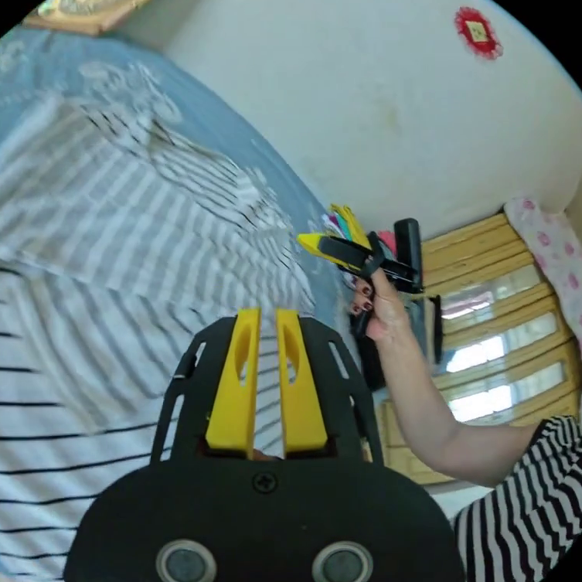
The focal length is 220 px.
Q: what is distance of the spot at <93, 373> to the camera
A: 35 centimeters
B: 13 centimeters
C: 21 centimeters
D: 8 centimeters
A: B
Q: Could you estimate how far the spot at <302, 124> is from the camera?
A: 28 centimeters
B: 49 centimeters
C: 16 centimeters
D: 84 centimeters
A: D
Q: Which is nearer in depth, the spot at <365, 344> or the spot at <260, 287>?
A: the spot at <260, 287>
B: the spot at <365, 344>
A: A
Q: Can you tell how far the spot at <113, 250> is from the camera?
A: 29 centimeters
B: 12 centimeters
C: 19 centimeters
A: C
